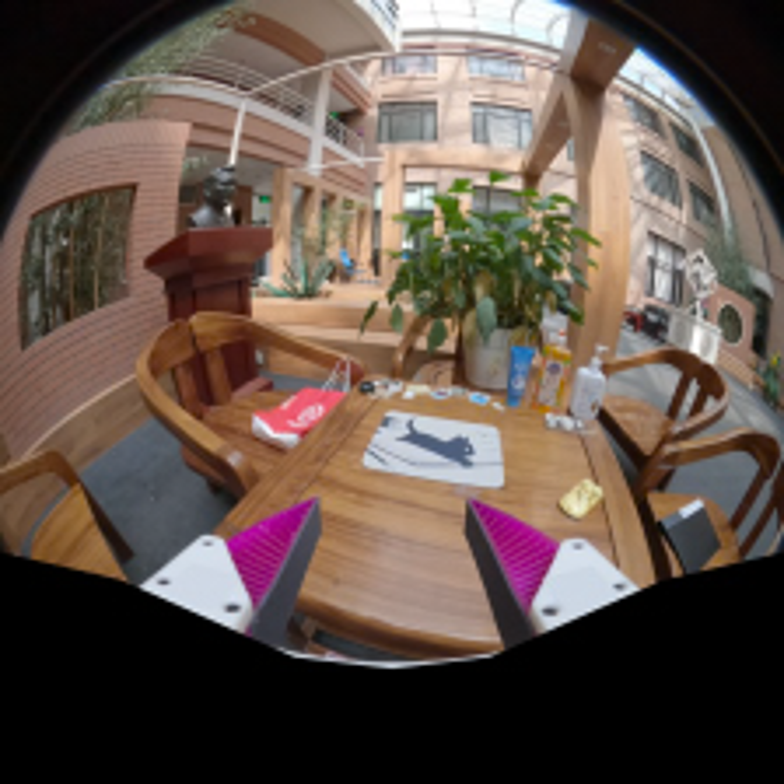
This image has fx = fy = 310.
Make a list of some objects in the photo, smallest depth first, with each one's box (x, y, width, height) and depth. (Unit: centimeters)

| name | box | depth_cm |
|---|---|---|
| yellow packet | [560, 480, 42, 38] | 43.8 |
| wooden chair | [136, 312, 207, 185] | 56.1 |
| white mouse pad | [364, 410, 140, 76] | 60.8 |
| white pump bottle | [570, 346, 36, 74] | 66.4 |
| orange bottle | [532, 332, 38, 81] | 71.8 |
| blue tube | [508, 346, 28, 60] | 71.8 |
| red paper bag | [252, 388, 94, 60] | 87.2 |
| bronze bust | [189, 164, 45, 64] | 118.0 |
| dark red wooden pedestal | [144, 228, 129, 178] | 122.0 |
| wooden chair | [392, 315, 74, 73] | 143.9 |

